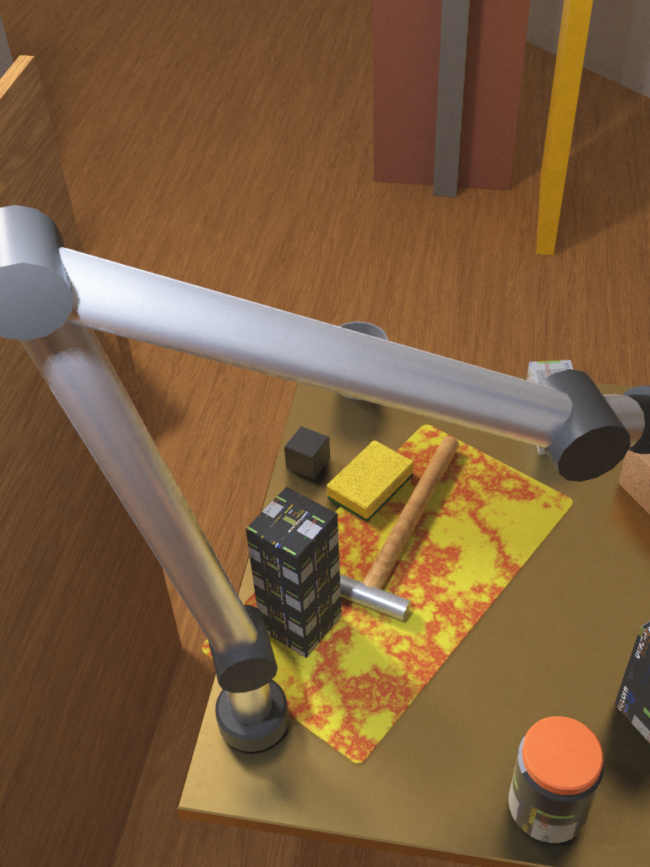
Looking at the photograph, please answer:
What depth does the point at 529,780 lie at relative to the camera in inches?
39.40

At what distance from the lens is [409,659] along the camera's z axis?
1.218m

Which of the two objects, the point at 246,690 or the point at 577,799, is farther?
the point at 246,690

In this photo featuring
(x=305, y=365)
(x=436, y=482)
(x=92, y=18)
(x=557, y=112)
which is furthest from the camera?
(x=92, y=18)

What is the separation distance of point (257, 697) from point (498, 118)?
2739mm

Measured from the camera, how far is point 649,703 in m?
1.101

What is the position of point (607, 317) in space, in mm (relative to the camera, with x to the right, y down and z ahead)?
(855, -350, 3091)

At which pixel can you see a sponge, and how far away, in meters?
(370,480), 1.378 meters

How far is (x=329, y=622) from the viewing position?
4.065 feet

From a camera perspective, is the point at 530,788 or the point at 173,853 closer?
the point at 530,788

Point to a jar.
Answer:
(556,779)

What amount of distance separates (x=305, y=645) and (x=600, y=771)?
1.213 ft

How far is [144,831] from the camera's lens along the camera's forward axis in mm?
2045

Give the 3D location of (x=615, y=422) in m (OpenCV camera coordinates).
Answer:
(0.225, -0.008, 0.788)

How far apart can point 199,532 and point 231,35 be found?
13.342ft

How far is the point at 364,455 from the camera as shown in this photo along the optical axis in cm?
141.0

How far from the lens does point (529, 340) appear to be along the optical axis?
9.943 ft

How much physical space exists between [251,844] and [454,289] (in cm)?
182.3

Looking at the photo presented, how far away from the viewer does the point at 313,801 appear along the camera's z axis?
1104mm
